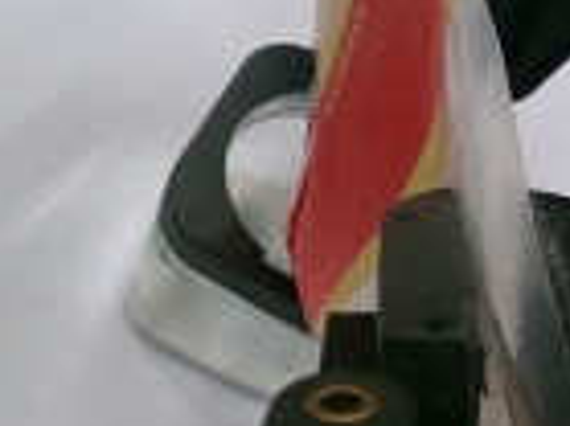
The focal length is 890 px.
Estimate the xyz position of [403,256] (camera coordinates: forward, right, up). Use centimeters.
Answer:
(9.5, 1.3, -0.5)

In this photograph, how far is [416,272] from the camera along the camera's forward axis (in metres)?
0.091

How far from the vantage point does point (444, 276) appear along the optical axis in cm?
9.0

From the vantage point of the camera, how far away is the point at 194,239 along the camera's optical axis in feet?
0.746

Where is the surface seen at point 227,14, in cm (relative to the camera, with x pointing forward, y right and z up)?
(35.9, -2.1, 7.8)

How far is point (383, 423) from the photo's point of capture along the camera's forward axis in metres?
0.071

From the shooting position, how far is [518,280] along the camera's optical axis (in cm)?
8.9

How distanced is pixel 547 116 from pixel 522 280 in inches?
12.58

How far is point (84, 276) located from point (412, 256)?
0.718ft

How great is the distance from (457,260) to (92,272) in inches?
8.74

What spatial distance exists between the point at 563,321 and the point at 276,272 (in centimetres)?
14.7

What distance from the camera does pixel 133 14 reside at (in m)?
0.347

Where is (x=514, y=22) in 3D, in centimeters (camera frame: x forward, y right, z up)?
(22.9, 6.1, 5.0)

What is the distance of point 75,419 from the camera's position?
279 mm

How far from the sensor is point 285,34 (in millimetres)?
365

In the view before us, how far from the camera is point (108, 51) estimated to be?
0.337 meters
